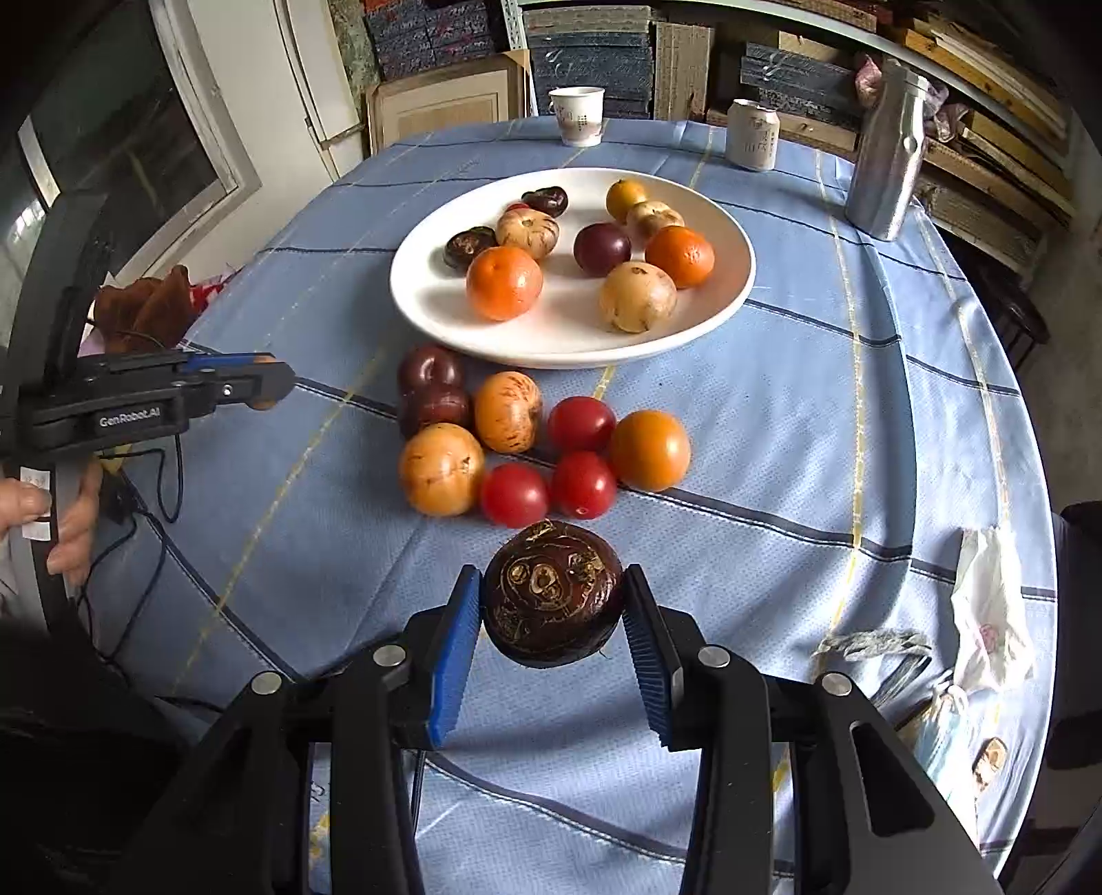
### Would you say the dark brown-purple fruit at (553, 594) is wider than 2 cm?
Yep

### Which object, the plate at (724, 303) or the can at (751, 135), has more distance to the camera?
The can is more distant.

### Please tell me the depth of the dark brown-purple fruit at (553, 594) as seen from the camera. Give it in centimeters.
10.5 cm.

### please estimate depth for the paper cup at (578, 115)
Give it in centimeters.
40.6 cm, roughly.

